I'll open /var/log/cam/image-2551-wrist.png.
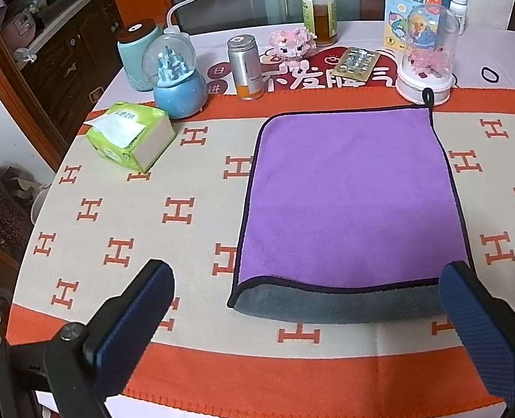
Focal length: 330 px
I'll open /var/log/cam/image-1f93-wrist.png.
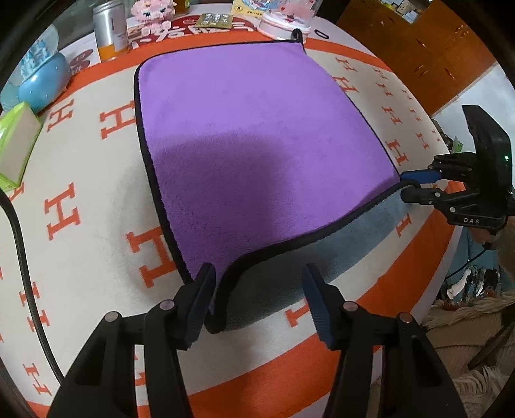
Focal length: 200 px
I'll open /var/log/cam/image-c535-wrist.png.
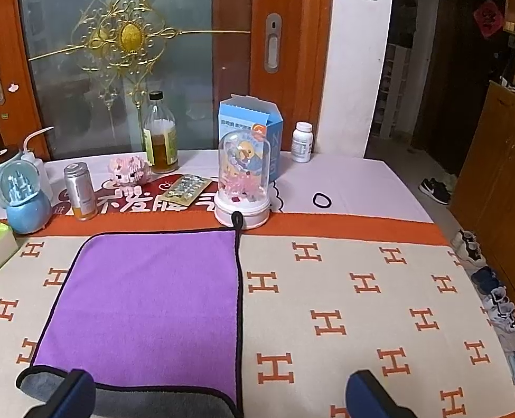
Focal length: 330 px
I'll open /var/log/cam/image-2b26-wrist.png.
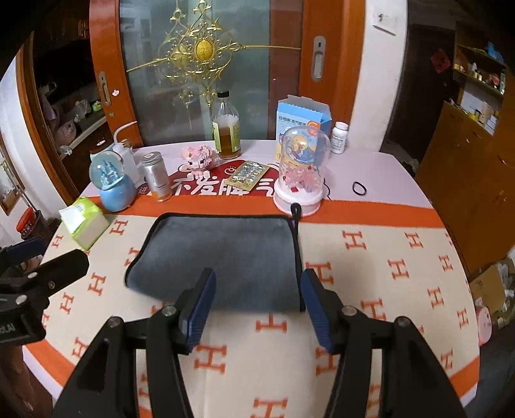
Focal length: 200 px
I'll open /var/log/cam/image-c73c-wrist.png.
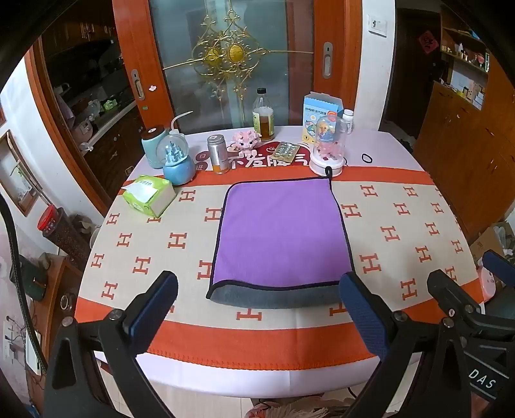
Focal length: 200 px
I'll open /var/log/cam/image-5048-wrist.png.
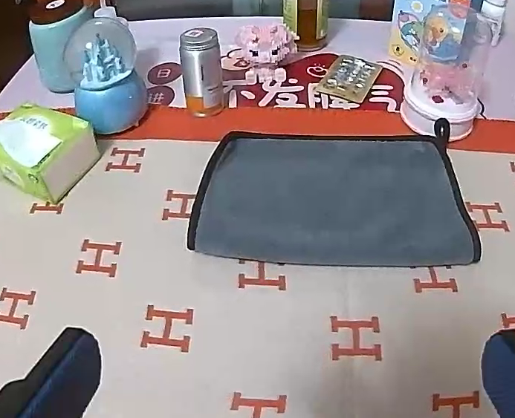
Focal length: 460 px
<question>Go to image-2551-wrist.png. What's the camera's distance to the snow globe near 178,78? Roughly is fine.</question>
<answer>The camera is separated from the snow globe near 178,78 by 52 centimeters.</answer>
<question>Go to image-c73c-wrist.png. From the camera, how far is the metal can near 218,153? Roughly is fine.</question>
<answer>The z-distance from the camera to the metal can near 218,153 is 54 centimeters.</answer>
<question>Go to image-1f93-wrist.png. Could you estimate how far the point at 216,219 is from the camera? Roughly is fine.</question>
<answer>The scene depth at the point at 216,219 is 15 centimeters.</answer>
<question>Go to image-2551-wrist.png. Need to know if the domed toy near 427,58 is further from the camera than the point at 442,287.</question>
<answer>Yes.</answer>
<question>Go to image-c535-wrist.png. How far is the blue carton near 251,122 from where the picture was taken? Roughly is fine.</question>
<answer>The scene depth at the blue carton near 251,122 is 66 centimeters.</answer>
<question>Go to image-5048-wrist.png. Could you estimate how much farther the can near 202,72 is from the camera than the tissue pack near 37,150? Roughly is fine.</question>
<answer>The camera's distance to the can near 202,72 is greater than its distance to the tissue pack near 37,150 by 8 centimeters.</answer>
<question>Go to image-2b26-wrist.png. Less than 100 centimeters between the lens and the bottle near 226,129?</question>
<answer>Yes.</answer>
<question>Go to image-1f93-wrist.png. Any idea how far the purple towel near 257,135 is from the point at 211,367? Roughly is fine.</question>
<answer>Going straight from the purple towel near 257,135 to the point at 211,367 covers 21 centimeters.</answer>
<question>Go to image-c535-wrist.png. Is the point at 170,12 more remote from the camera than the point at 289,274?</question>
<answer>Yes.</answer>
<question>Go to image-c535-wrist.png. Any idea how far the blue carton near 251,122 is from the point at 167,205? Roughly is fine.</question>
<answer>The distance of the blue carton near 251,122 from the point at 167,205 is about 24 centimeters.</answer>
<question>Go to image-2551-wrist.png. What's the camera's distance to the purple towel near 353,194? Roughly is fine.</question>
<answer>In camera coordinates, the purple towel near 353,194 has a depth of 42 centimeters.</answer>
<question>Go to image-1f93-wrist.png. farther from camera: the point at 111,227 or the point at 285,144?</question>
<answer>Comparing the point at 111,227 with the point at 285,144, the object at greater depth is the point at 285,144.</answer>
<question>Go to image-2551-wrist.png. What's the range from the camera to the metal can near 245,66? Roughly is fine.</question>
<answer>The scene depth at the metal can near 245,66 is 52 centimeters.</answer>
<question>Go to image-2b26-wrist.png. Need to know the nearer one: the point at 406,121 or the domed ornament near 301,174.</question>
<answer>The nearer to the camera, of the point at 406,121 and the domed ornament near 301,174, is the domed ornament near 301,174.</answer>
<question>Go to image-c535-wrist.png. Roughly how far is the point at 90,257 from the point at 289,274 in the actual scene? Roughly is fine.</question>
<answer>Going straight from the point at 90,257 to the point at 289,274 covers 34 centimeters.</answer>
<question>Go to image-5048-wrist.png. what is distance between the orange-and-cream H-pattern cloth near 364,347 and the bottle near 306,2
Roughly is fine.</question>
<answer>In the real scene, the orange-and-cream H-pattern cloth near 364,347 and the bottle near 306,2 are separated by 51 centimeters, point to point.</answer>
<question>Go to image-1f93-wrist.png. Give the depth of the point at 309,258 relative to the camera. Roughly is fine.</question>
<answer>Along the camera's viewing axis, the point at 309,258 is 15 centimeters out.</answer>
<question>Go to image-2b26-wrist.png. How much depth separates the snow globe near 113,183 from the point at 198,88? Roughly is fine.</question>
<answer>The depth offset of the point at 198,88 relative to the snow globe near 113,183 is 16 centimeters.</answer>
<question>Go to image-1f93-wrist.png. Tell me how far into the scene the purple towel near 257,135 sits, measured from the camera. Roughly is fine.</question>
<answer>Measured from the camera, the purple towel near 257,135 is 18 centimeters away.</answer>
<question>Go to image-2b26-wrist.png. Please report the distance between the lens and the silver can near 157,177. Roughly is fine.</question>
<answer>From the lens, the silver can near 157,177 is about 39 centimeters away.</answer>
